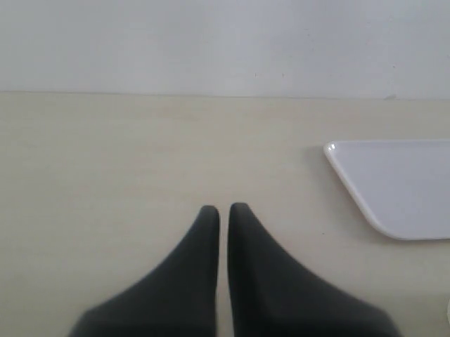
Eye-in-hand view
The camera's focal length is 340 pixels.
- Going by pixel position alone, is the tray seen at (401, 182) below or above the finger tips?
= above
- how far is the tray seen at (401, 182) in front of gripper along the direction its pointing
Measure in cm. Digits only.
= 30.4
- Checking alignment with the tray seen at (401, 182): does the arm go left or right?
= right
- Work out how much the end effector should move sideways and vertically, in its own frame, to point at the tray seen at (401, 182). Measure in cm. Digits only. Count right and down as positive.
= [22.5, 12.1]
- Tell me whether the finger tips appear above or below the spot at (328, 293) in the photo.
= above
